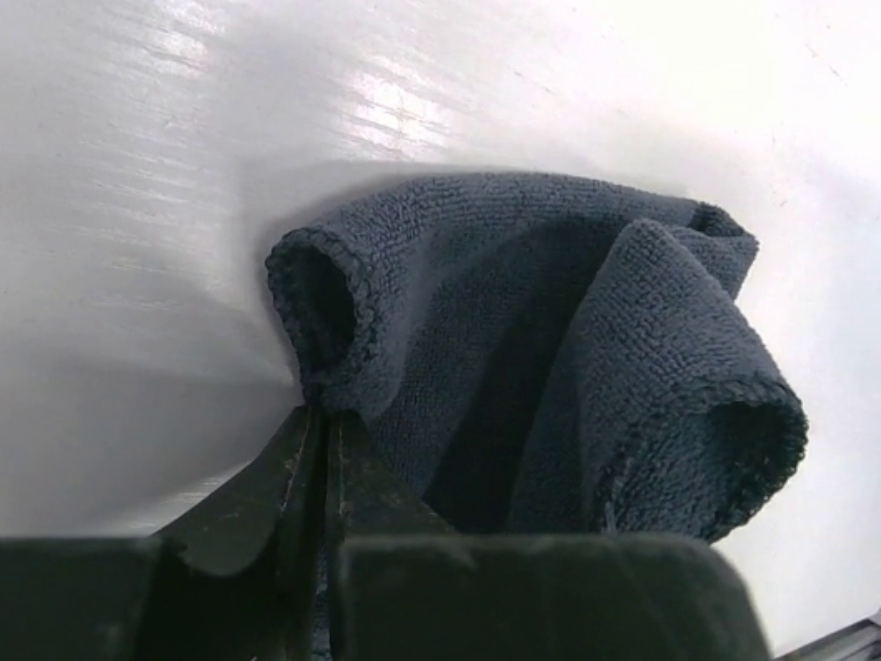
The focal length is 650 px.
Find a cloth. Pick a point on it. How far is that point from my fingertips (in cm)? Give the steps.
Where the fingertips would meet: pixel (327, 420), depth ≈ 14.9 cm
Cloth: pixel (545, 355), depth ≈ 17.1 cm
Ahead = object depth - fingertip depth = 17.1 - 14.9 = 2.2 cm
Right of the fingertips ≈ 5.6 cm
Down from the fingertips ≈ -1.5 cm
Total distance = sqrt(ahead^2 + right^2 + down^2) = sqrt(2.2^2 + 5.6^2 + (-1.5)^2) = 6.2 cm
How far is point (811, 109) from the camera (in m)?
0.211
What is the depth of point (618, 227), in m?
0.169
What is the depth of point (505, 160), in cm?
15.0
